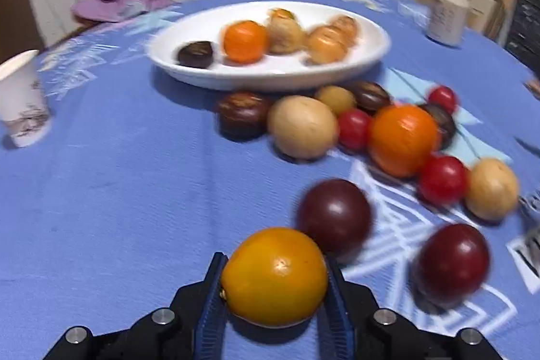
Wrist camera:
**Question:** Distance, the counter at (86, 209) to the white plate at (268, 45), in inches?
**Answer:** Roughly 9.0 inches

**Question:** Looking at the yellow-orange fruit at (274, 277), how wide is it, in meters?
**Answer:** Roughly 0.036 meters

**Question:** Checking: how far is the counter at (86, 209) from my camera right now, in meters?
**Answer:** Roughly 0.168 meters

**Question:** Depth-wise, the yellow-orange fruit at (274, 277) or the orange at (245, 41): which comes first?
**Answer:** The yellow-orange fruit

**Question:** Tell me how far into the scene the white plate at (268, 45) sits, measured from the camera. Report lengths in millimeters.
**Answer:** Roughly 279 millimeters

